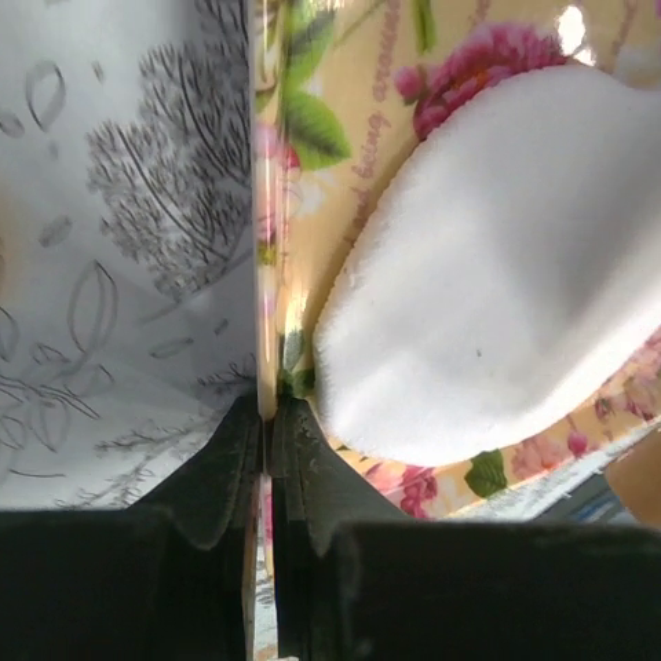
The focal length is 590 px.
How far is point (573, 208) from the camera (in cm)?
13.7
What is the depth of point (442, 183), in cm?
11.9
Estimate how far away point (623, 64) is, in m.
0.117
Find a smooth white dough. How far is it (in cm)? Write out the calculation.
Pixel: (563, 203)
Edges: (366, 454), (653, 92)
Apparent span = √((653 − 366)² + (454 − 92)²) = 462 px
Actual span ≈ 11.0 cm
Depth = focal length × actual span / apparent span = 590 × 11.0 / 462 = 14.0 cm
